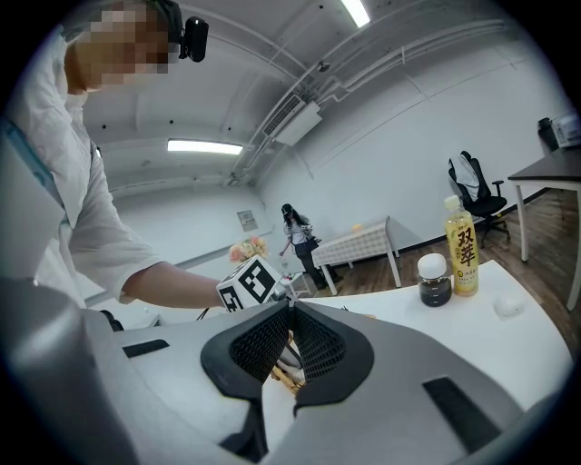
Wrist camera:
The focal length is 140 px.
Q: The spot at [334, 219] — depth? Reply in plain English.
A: In camera coordinates, the spot at [334, 219] has a depth of 2.74 m.
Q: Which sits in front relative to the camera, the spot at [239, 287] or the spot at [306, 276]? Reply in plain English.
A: The spot at [239, 287] and the spot at [306, 276] differ in depth, and the closer of them is the spot at [239, 287].
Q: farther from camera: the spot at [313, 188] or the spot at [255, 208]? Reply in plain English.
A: Of the spot at [313, 188] and the spot at [255, 208], the camera is farther from the spot at [255, 208].
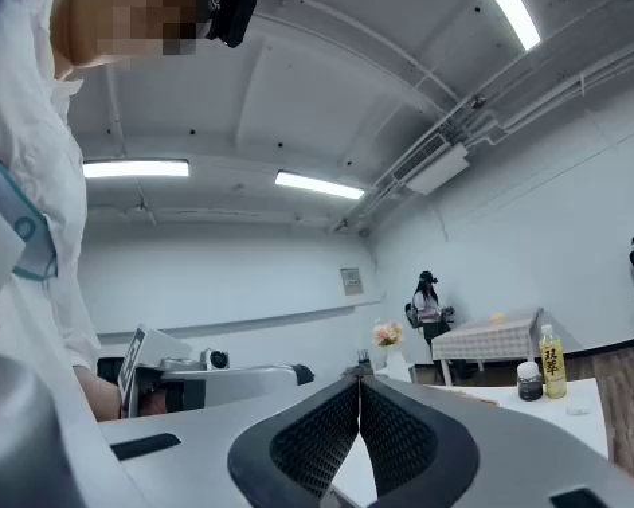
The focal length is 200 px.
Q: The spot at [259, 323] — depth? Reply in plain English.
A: In camera coordinates, the spot at [259, 323] has a depth of 3.06 m.
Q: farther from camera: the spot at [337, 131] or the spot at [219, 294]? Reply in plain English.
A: Of the spot at [337, 131] and the spot at [219, 294], the camera is farther from the spot at [219, 294].
